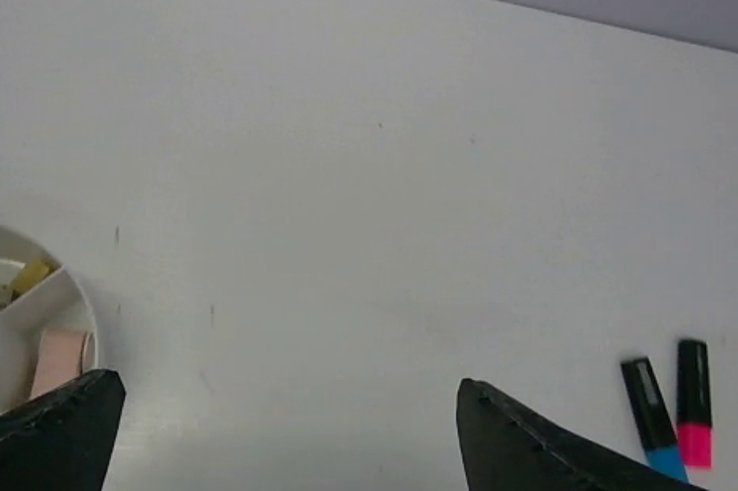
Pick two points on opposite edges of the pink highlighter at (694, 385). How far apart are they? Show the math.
Actual size ≈ 10.3 cm
Opposite edges: (694, 339), (694, 466)
Size in pixels = 466 − 339 = 127 px
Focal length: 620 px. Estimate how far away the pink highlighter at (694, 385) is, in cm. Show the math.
Distance from the camera = focal length × actual size ÷ size in pixels = 620 × 10.3 ÷ 127 = 50.3 cm
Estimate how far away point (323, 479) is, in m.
0.433
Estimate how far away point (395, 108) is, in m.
0.512
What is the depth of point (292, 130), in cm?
48.6
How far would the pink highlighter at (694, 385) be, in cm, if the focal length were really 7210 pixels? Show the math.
Distance from the camera = focal length × actual size ÷ size in pixels = 7210 × 10.3 ÷ 127 = 584.7 cm
